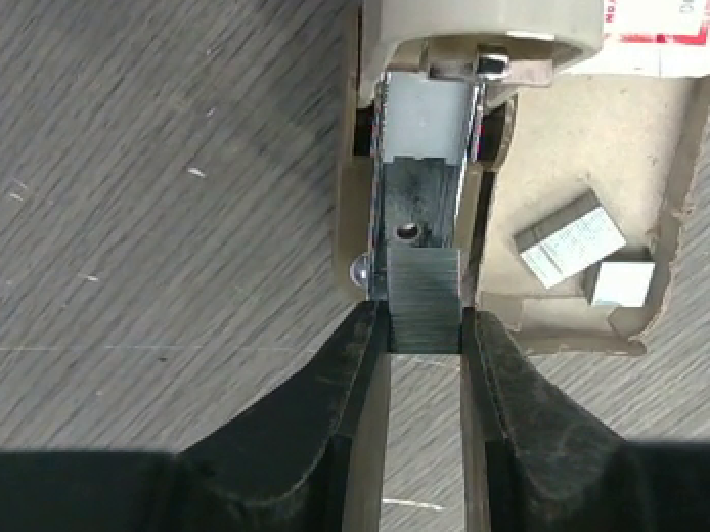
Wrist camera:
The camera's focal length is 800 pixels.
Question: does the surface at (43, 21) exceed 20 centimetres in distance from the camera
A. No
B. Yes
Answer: A

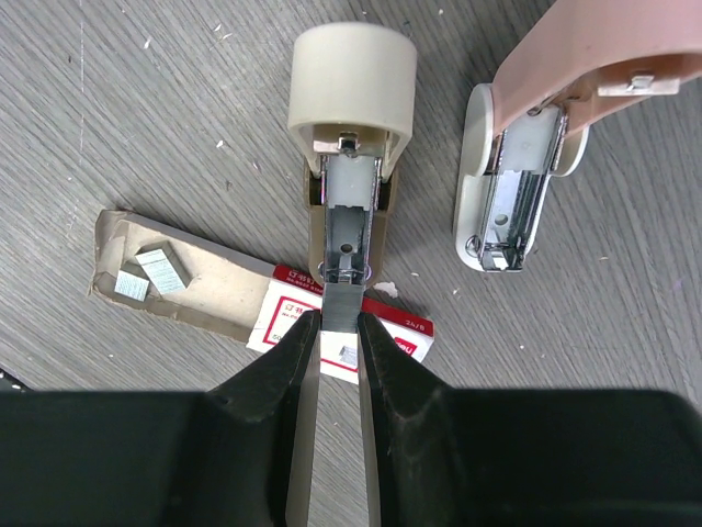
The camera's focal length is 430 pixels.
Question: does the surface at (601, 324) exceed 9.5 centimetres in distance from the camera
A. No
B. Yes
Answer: B

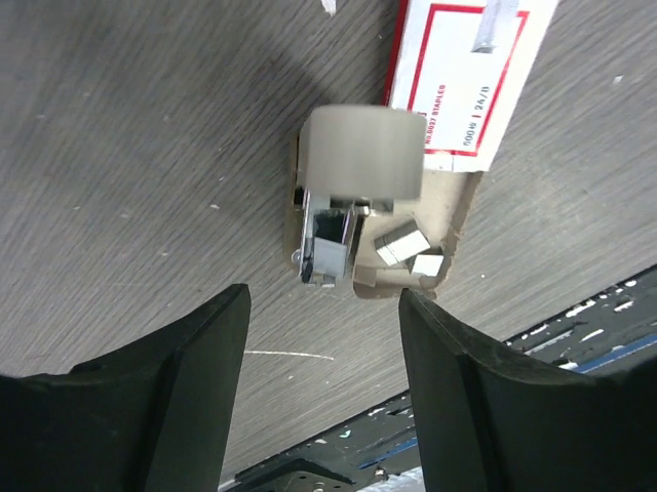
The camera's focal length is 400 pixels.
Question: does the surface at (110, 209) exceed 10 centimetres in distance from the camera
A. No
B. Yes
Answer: B

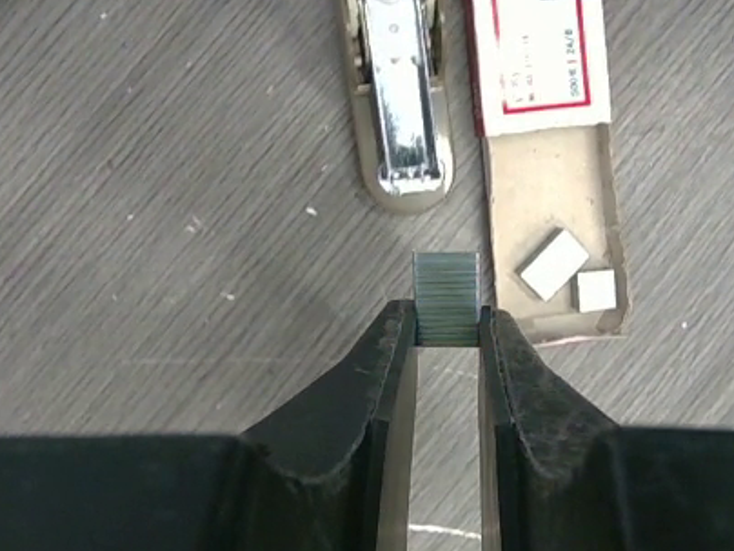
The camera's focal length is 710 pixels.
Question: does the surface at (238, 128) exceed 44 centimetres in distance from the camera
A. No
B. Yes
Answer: A

